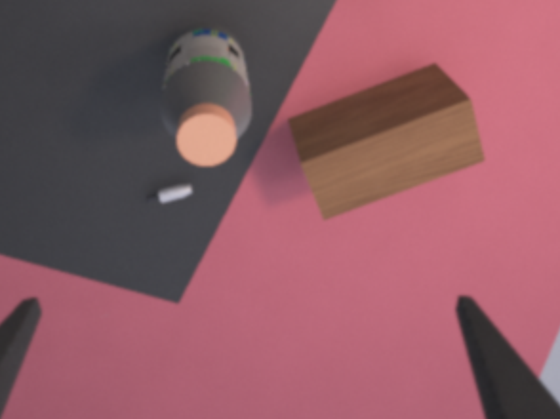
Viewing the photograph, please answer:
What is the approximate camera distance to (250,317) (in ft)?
1.792

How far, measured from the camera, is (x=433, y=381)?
2.044 feet

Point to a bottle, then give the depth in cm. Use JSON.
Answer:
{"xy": [206, 94], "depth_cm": 31.3}

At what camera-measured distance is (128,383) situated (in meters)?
0.574

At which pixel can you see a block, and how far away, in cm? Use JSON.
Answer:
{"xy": [385, 139], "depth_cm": 38.2}

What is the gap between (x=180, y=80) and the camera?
1.052 feet

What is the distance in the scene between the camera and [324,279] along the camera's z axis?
1.743ft

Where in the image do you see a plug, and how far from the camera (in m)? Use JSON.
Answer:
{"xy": [170, 193], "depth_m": 0.454}

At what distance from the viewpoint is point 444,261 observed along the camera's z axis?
0.536 metres
